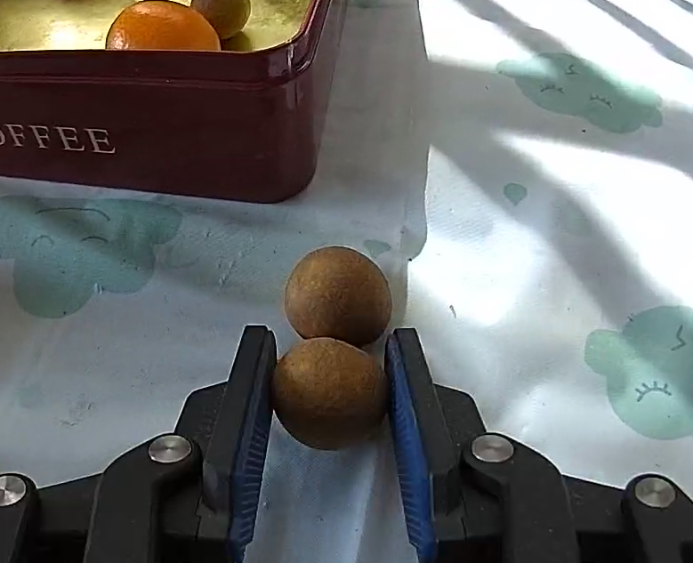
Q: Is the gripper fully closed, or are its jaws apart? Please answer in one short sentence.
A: The jaws of the gripper are apart, with a round brown object between them.
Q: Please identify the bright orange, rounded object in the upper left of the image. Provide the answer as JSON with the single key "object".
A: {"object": "orange citrus fruit"}
Q: The point at [375, 116] to the red toffee tin at [49, 145], how far? Give it in mm. A rough figure will do. Answer in a sentence.
A: I'd say 107 mm.
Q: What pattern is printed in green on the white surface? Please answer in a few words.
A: Clouds with sleepy faces and droplets
